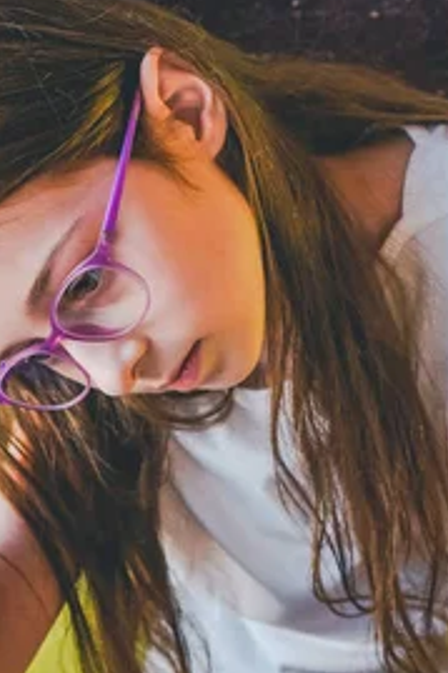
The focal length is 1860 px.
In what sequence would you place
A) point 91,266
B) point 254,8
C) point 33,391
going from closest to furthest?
point 91,266 → point 33,391 → point 254,8

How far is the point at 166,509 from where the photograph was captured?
134 cm

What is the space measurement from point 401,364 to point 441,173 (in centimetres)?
13

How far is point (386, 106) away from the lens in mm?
1271

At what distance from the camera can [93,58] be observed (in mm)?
1039

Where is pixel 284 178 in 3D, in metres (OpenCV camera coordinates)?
(0.04, -0.10, 1.15)

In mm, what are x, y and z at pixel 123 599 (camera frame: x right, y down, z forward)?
(-73, 191, 1340)

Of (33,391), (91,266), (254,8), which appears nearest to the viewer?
(91,266)

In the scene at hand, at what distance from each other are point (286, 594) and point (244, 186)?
357 mm

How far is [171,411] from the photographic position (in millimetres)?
1266

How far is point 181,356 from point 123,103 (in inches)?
5.8

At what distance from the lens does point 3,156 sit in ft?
3.26

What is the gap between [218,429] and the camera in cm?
128

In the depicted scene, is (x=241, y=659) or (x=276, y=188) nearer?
(x=276, y=188)

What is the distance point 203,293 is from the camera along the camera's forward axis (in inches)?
41.8

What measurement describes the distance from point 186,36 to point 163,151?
0.13m

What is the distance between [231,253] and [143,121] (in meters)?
0.10

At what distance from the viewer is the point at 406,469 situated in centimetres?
125

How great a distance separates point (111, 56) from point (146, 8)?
0.30ft

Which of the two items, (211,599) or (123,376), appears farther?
(211,599)

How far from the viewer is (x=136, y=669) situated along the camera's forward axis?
137 cm

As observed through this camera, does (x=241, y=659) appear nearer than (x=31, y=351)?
No

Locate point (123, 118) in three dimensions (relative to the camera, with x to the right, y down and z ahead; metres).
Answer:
(-0.06, -0.12, 1.03)
